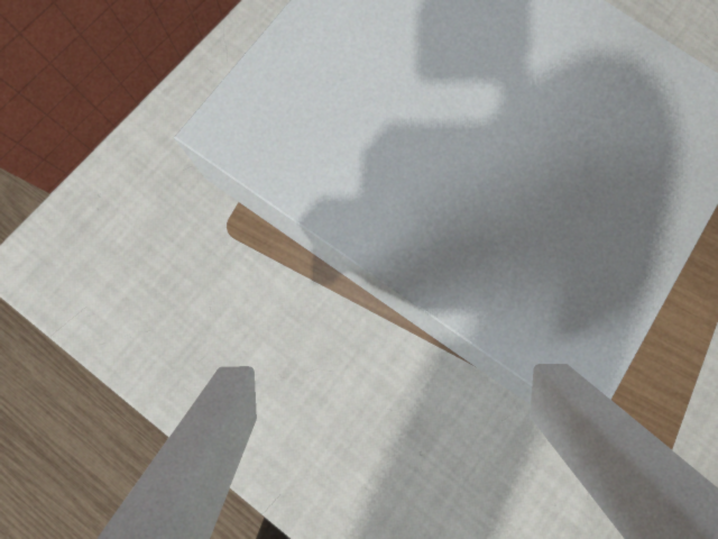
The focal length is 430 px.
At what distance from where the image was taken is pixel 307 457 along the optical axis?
0.220 m

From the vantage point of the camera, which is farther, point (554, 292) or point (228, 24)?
point (228, 24)

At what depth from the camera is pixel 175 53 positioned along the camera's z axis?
2.414ft

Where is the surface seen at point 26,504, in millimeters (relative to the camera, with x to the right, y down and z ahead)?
(-689, 487, 886)

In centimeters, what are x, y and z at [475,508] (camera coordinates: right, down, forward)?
(6.0, 12.3, 22.1)

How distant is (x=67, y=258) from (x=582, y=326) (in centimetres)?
25.9

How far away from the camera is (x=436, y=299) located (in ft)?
0.607

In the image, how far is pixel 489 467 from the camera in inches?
8.83

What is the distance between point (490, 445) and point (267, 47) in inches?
8.97

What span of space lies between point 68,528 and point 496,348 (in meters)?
1.084

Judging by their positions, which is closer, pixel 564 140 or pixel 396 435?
pixel 564 140

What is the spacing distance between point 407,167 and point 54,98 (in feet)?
2.087

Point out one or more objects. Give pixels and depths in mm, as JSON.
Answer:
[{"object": "box", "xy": [478, 167], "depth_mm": 196}]

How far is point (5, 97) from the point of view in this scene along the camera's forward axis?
54.2 centimetres

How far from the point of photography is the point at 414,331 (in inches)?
9.17

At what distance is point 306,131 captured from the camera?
0.194 metres

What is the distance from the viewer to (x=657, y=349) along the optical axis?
24.0 cm

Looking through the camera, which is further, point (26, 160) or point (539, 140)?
point (26, 160)
